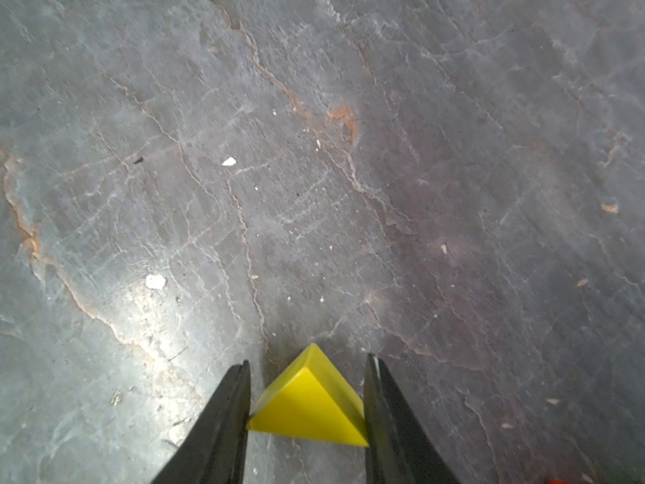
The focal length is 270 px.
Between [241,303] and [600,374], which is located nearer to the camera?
[241,303]

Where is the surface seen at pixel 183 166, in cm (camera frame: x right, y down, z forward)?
(-6.4, -3.2, 11.7)

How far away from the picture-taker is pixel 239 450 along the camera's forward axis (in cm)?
8.6

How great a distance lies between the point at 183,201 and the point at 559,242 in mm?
182

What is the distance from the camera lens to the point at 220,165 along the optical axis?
0.120 metres

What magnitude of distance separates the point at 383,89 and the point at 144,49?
11.8 centimetres

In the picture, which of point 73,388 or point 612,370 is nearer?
point 73,388

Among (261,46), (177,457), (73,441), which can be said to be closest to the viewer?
(177,457)

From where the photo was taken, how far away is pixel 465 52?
0.148 metres

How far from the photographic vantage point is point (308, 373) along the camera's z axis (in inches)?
3.35

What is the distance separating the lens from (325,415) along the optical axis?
8.6cm

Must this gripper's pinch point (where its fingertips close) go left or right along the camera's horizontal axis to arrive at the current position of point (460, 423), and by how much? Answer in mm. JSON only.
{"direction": "right", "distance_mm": 70}

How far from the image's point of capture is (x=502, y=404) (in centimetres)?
13.4

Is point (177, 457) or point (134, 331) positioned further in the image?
point (134, 331)

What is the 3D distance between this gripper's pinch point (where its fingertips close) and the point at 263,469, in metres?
0.046

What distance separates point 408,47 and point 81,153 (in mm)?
165

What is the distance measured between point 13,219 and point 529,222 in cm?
23.8

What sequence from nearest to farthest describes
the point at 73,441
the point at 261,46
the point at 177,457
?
the point at 177,457
the point at 73,441
the point at 261,46

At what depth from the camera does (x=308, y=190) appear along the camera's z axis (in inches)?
4.98

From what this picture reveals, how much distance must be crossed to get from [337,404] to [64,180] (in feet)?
0.459

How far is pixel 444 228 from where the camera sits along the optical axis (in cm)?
13.7

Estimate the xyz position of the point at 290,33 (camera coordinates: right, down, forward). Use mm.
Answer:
(-16, -97, 132)

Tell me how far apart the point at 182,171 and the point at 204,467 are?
4.08 inches

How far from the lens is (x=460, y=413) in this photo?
130 mm

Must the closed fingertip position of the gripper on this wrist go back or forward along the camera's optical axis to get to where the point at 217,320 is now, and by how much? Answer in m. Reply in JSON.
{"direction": "forward", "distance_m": 0.018}

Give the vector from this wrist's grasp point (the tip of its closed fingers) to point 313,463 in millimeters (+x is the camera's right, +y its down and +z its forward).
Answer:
(5, 39, 20)

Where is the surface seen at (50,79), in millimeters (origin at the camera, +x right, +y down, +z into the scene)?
(-125, -69, 110)
